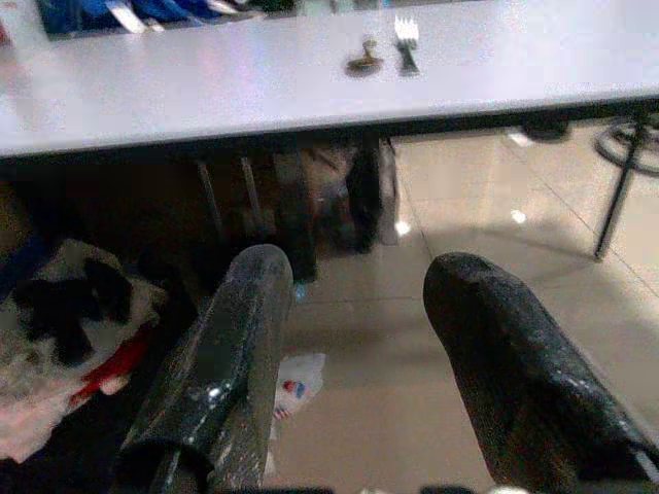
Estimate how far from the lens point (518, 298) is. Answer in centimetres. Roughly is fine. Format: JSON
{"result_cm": 7}
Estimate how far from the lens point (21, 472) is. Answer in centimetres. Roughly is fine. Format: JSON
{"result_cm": 69}
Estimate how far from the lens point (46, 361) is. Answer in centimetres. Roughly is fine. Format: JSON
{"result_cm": 75}
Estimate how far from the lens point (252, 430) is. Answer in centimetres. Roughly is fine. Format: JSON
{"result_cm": 6}
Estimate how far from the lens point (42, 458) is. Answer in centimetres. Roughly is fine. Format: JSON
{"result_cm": 67}
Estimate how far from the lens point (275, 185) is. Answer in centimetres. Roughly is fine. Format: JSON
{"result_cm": 103}
